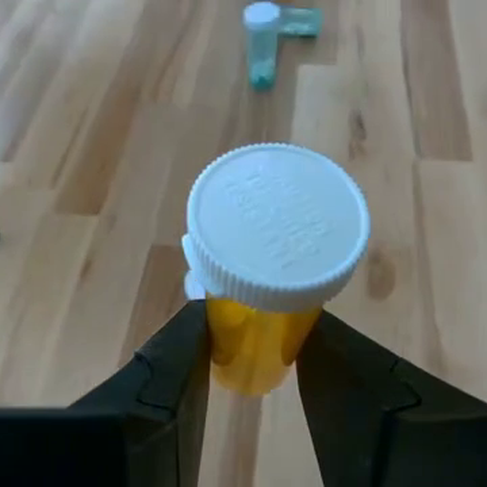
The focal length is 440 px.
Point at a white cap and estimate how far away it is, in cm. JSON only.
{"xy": [277, 215], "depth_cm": 6.2}
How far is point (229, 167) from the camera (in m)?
0.07
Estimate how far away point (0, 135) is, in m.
0.38
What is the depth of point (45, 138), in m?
0.37
